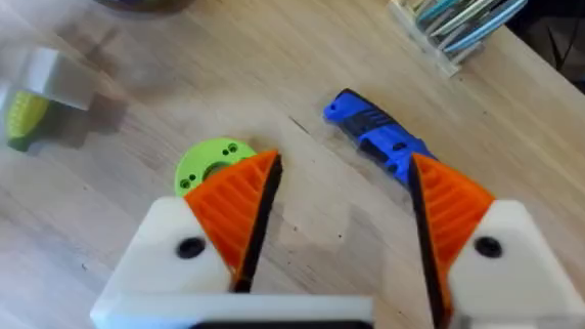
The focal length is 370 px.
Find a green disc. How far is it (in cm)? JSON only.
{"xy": [217, 153], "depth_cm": 37.7}
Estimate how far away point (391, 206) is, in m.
0.430
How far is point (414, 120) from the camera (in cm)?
46.3
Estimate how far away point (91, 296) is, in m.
0.339
